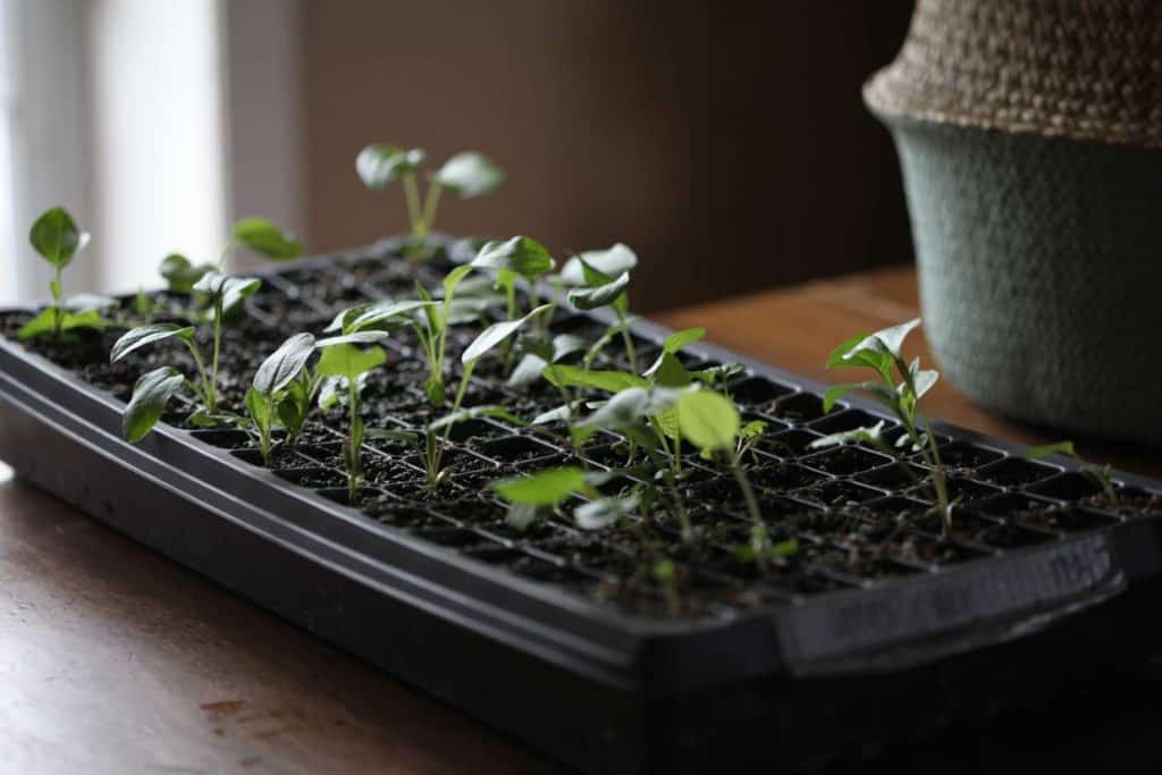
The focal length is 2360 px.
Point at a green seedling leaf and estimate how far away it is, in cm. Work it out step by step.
Location: (592, 379)
Edges: (544, 375), (648, 384)
Size in pixels = sqrt((648 - 544)**2 + (384 - 375)**2) = 104 px
Real size ~ 4.7 cm
Distance = focal length * real size / size in pixels = 2360 * 4.7 / 104 = 106.7 cm
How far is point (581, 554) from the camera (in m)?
0.998
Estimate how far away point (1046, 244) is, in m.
1.277
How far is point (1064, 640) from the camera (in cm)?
99.6
